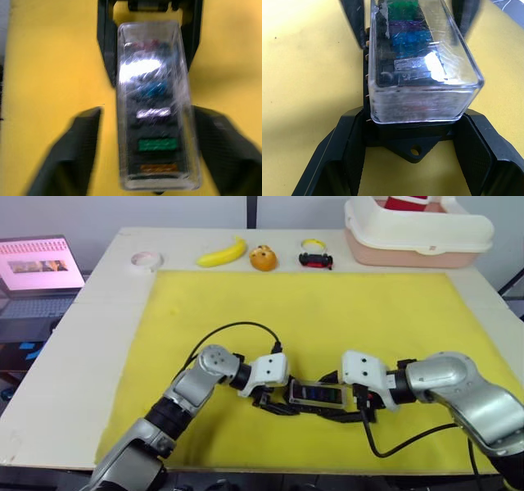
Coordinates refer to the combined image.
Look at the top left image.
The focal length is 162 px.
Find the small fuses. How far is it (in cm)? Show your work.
Position in the image: (157, 144)
Edge pixels: (117, 108), (190, 105)
Size in the image = sqrt((190 - 117)^2 + (108 - 105)^2) = 73 px
True size ≈ 4.4 cm
Depth = focal length * true size / size in the image = 162 * 4.4 / 73 = 9.8 cm
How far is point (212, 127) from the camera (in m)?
0.08
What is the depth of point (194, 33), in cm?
12.5
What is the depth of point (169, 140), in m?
0.10
